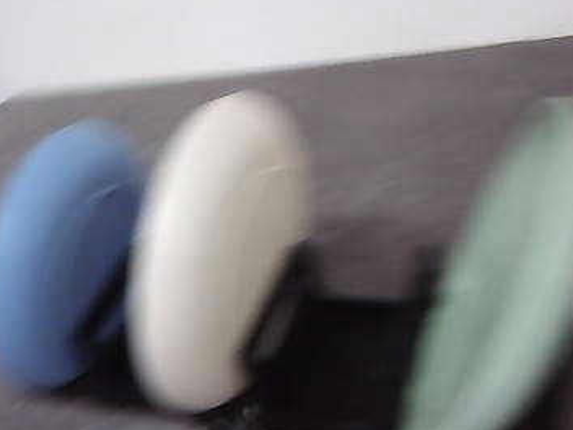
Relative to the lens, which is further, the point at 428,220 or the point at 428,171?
the point at 428,171

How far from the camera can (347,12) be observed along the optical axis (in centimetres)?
80.3

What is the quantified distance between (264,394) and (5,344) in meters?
0.17

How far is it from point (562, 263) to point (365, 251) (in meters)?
0.29

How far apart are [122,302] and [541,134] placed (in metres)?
0.31

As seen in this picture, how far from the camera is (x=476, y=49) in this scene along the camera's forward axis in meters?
0.77

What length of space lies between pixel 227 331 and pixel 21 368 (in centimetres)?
14.6

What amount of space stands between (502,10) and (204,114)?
1.439ft

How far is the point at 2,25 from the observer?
3.264ft

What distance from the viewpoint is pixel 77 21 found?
0.94m

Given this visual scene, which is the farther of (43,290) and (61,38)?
(61,38)

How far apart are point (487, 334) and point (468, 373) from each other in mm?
26

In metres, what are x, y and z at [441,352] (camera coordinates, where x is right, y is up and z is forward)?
(0.093, -0.083, 0.444)

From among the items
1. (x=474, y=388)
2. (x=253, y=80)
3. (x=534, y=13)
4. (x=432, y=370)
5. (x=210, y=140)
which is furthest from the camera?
(x=253, y=80)

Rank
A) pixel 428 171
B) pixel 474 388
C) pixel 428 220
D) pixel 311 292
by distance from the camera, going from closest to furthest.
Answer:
pixel 474 388 < pixel 311 292 < pixel 428 220 < pixel 428 171

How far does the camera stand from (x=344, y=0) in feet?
2.61

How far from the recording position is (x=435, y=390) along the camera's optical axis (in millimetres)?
428

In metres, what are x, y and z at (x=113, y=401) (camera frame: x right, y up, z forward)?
(-0.124, -0.133, 0.513)

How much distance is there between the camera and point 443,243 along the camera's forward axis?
560 millimetres

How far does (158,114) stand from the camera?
2.910ft

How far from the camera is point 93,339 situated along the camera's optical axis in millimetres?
508

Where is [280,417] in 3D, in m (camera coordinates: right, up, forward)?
(-0.003, -0.127, 0.454)

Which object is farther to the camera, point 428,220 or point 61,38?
point 61,38
